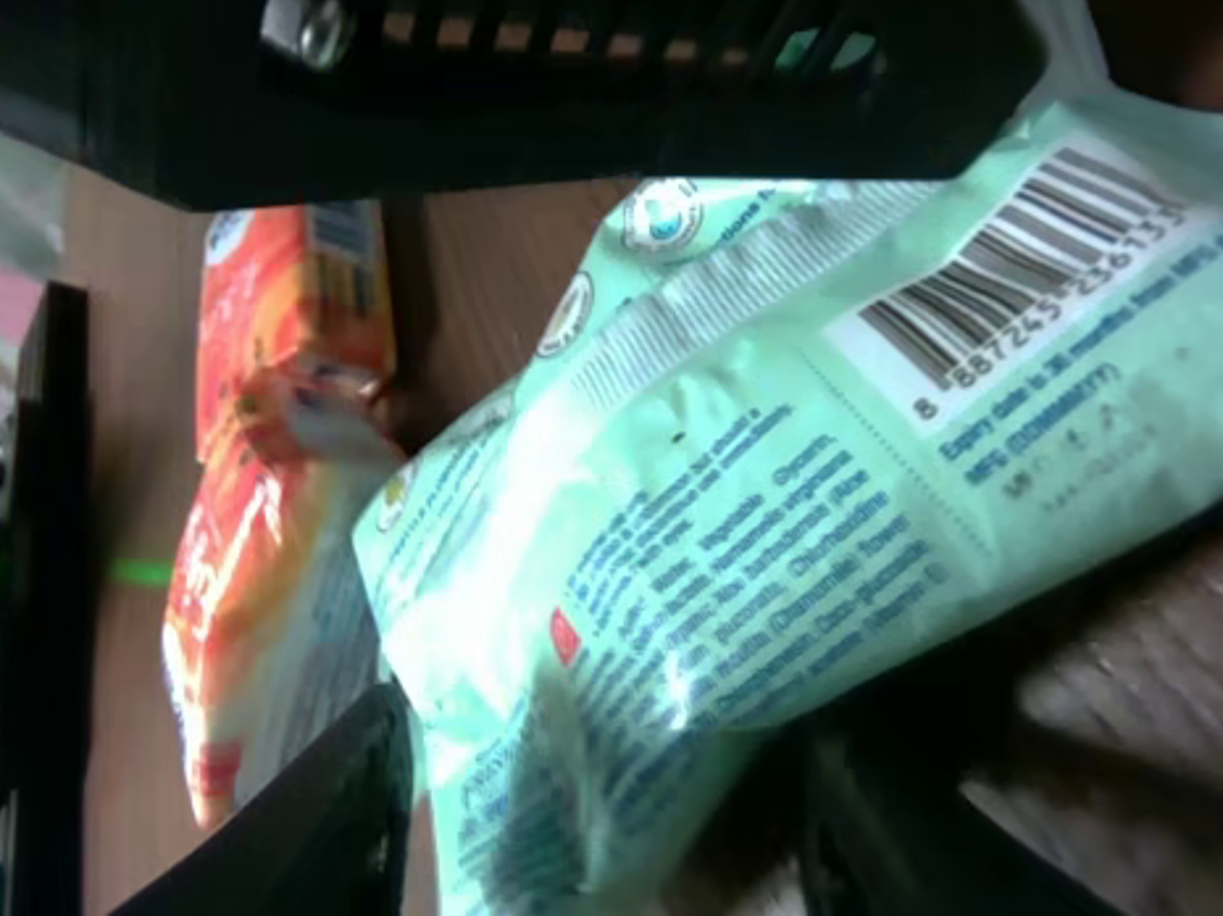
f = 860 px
<question>Left or right: which way does the barcode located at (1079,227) travel to reach the packet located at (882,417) in this shot?</question>
<answer>Left.</answer>
<question>In this photo, which way must the barcode travel vertically to reach the packet: up or down?</question>
<answer>Down.</answer>
